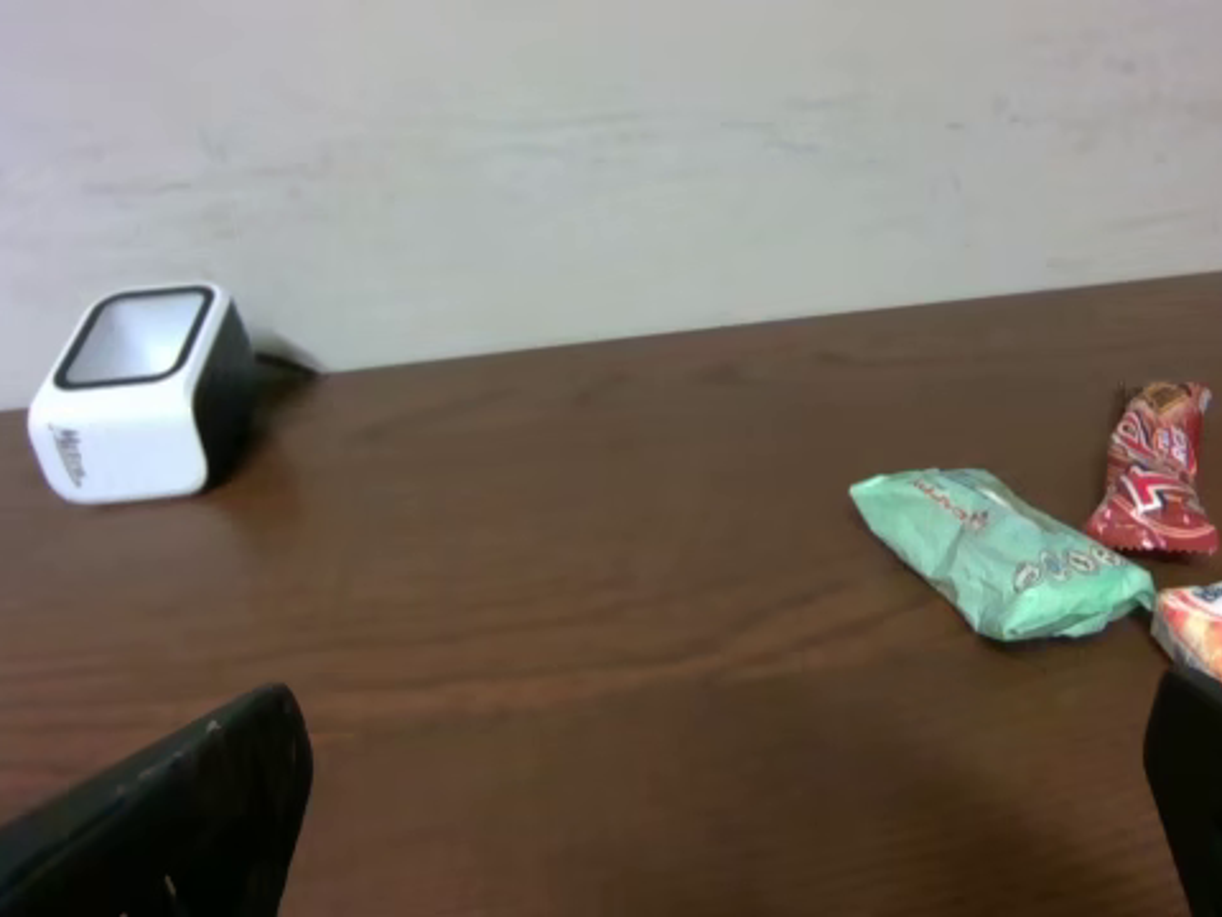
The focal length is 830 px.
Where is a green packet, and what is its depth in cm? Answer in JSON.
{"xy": [1034, 584], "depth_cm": 31.1}
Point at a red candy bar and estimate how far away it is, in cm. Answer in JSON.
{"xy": [1146, 518], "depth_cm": 35.4}
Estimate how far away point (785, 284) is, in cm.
58.8
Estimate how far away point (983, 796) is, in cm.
26.9
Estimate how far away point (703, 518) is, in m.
0.409
